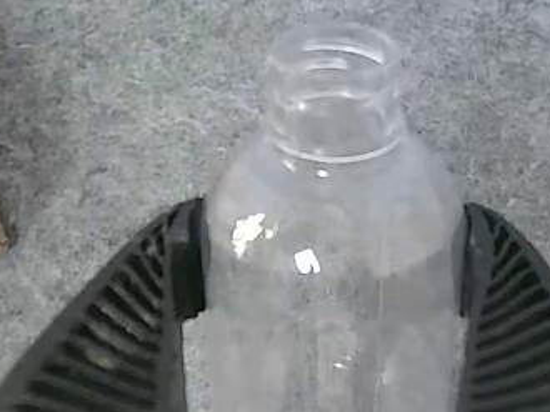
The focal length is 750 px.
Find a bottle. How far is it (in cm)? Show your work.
Pixel: (334, 216)
Edges: (209, 264), (458, 267)
Size in the image = sqrt((458 - 209)**2 + (267 - 264)**2) = 249 px
Actual size ~ 4.4 cm
Depth = focal length * actual size / size in the image = 750 * 4.4 / 249 = 13.3 cm
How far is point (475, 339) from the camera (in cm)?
10.3
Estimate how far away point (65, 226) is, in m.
0.252
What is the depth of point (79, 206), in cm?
25.5
